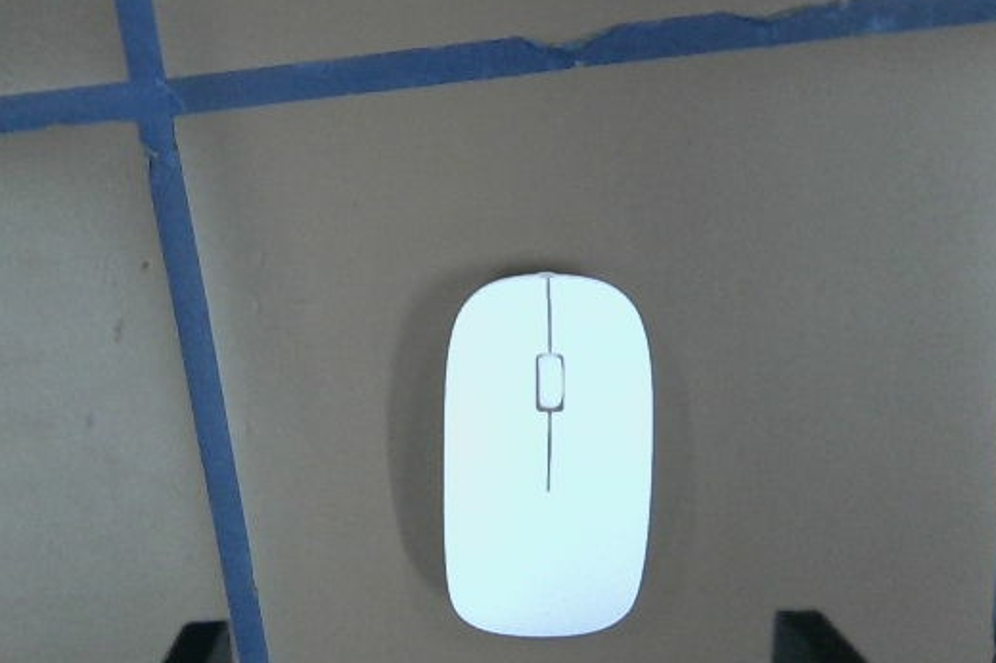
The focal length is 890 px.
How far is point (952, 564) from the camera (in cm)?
27.2
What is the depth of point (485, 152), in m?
0.244
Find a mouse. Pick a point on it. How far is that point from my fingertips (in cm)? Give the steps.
Where the fingertips would meet: pixel (498, 641), depth ≈ 16.0 cm
Mouse: pixel (548, 370), depth ≈ 23.9 cm
Ahead = object depth - fingertip depth = 23.9 - 16.0 = 7.9 cm
Right of the fingertips ≈ 1.9 cm
Down from the fingertips ≈ -4.3 cm
Straight-line distance = √(ahead² + right² + down²) = √(7.9² + 1.9² + (-4.3)²) = 9.2 cm
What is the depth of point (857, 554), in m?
0.272
